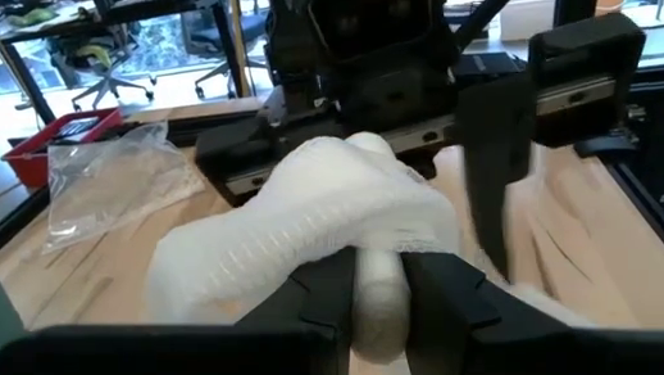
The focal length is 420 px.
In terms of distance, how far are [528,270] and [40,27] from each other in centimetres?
236.1

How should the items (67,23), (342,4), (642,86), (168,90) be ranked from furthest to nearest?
(168,90) → (67,23) → (642,86) → (342,4)

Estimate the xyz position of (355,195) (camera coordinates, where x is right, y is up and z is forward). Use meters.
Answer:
(0.005, -0.002, 0.097)

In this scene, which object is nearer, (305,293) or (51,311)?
(305,293)

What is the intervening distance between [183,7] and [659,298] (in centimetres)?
188.6

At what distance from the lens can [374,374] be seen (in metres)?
0.306

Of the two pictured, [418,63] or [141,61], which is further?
[141,61]

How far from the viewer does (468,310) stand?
0.063 meters

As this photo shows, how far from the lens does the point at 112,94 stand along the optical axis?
3.254 meters

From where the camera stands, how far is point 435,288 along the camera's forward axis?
71mm

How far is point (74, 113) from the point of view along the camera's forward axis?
268.2cm

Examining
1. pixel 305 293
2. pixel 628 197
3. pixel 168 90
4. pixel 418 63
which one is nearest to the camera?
pixel 305 293

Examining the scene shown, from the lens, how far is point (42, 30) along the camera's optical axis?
6.208ft

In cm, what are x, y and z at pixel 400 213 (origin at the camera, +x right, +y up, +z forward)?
(1.6, -0.6, 9.6)

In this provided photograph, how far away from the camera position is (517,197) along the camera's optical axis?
1.427 feet

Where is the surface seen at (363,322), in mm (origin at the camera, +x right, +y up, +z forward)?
(6, -27, 84)

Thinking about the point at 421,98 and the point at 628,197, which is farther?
the point at 628,197

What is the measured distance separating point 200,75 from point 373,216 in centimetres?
341.7

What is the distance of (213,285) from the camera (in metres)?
0.091

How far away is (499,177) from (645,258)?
27.1cm

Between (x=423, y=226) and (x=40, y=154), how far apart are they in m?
2.623

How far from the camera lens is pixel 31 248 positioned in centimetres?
51.0

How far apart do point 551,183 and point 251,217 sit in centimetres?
43.1
